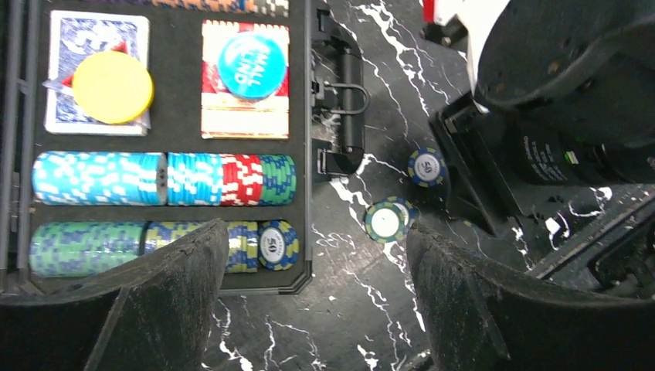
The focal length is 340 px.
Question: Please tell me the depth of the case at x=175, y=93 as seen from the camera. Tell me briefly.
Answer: The range from the camera to the case at x=175, y=93 is 25.5 centimetres.

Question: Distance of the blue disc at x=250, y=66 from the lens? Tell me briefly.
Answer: Looking through the camera, the blue disc at x=250, y=66 is about 24.2 centimetres away.

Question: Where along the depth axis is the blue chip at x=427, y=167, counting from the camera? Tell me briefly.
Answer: Along the camera's viewing axis, the blue chip at x=427, y=167 is 33.7 centimetres out.

